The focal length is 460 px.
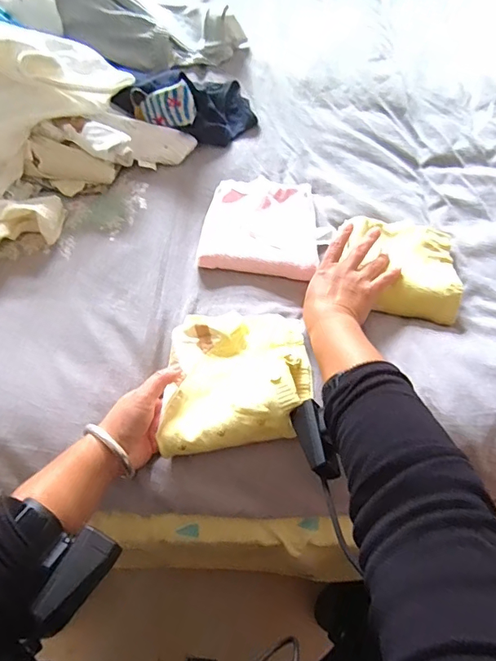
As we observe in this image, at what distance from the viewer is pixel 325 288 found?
0.51 metres

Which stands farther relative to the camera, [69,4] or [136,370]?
[69,4]

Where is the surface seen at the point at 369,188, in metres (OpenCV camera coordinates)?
(0.175, -0.205, 0.660)

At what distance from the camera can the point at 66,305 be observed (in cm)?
54.2

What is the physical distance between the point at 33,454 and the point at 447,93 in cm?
82.0

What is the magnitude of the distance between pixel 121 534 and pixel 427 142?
2.307 ft

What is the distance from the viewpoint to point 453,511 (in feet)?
0.90

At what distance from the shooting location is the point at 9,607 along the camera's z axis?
1.078ft

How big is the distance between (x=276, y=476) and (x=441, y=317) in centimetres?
27.0

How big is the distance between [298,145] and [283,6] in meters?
0.41

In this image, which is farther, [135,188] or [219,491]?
[135,188]

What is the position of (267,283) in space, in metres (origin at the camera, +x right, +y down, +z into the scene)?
(0.024, -0.059, 0.573)

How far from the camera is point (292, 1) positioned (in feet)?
2.99

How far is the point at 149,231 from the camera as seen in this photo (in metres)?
0.61

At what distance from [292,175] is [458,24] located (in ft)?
1.92

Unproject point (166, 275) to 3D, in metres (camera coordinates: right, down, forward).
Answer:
(-0.104, -0.070, 0.579)

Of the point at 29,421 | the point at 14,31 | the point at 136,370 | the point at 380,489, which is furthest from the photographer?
the point at 14,31

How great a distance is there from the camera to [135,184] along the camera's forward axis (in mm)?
652

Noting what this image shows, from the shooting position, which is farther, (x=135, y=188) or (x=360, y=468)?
(x=135, y=188)

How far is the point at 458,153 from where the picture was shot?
715mm

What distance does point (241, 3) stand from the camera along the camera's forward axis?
0.91 m

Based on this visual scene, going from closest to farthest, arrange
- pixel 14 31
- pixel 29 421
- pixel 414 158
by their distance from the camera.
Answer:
pixel 29 421 → pixel 14 31 → pixel 414 158

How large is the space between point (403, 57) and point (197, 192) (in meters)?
0.49
